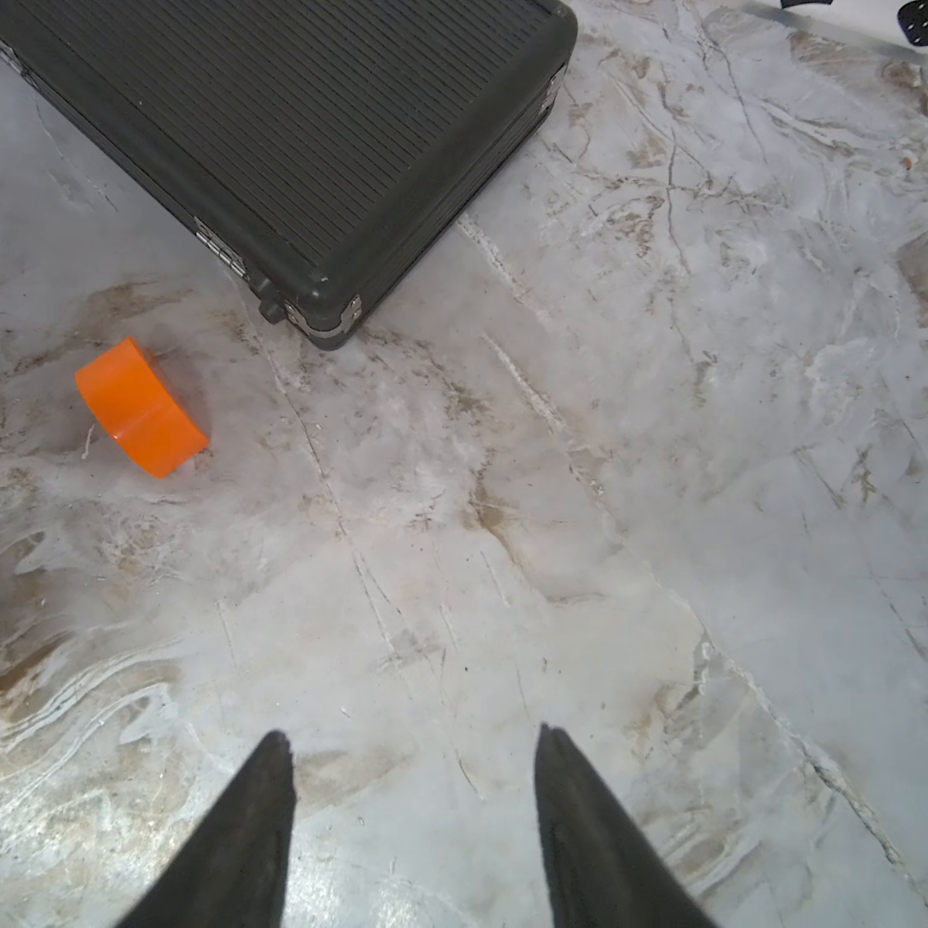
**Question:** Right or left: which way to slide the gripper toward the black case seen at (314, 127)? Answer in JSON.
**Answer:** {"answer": "left"}

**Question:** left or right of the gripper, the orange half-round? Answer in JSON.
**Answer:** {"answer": "left"}

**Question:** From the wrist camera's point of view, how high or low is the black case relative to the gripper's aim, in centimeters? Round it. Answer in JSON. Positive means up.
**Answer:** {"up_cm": 11}

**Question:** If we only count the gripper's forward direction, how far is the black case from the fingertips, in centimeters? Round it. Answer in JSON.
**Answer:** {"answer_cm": 23}

